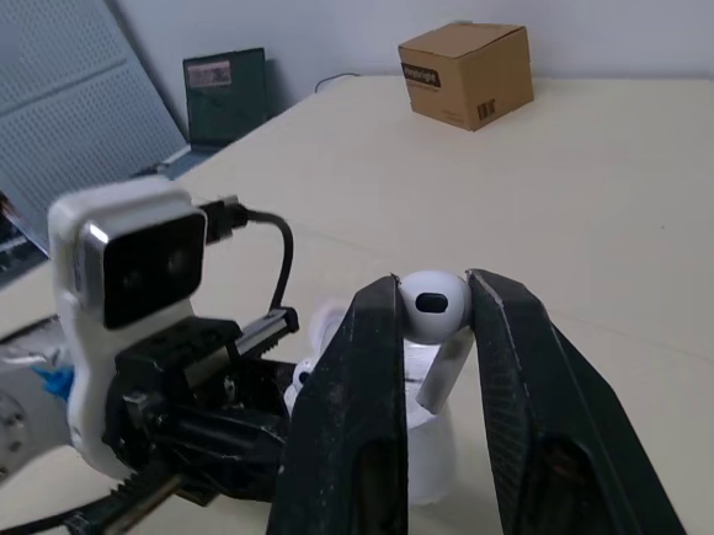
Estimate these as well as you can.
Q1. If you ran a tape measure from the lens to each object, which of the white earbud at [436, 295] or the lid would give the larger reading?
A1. The lid.

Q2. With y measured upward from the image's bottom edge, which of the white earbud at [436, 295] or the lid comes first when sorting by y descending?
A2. The lid.

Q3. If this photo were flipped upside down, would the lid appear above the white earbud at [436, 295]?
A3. No.

